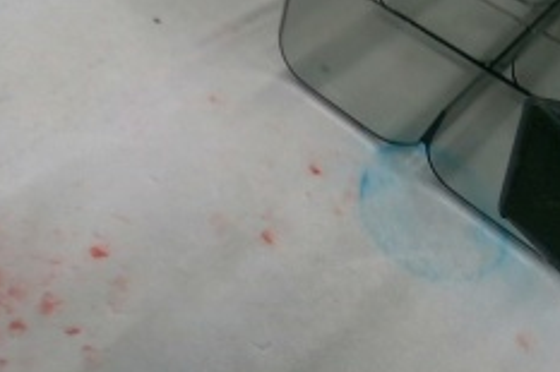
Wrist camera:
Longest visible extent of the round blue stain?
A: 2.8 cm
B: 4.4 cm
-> B
